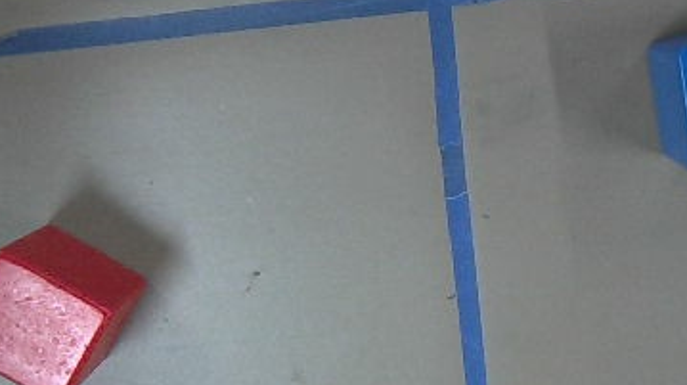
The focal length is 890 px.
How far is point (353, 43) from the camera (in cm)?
37.5
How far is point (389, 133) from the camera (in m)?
0.39
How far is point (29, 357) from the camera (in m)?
0.36
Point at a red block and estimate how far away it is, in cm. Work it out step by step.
Location: (52, 301)
Edge pixels: (11, 378), (85, 244)
Size in pixels = √((85 − 11)² + (378 − 244)²) = 153 px
True size ≈ 6.4 cm
Distance from the camera = focal length × true size ÷ size in pixels = 890 × 6.4 ÷ 153 = 37.2 cm
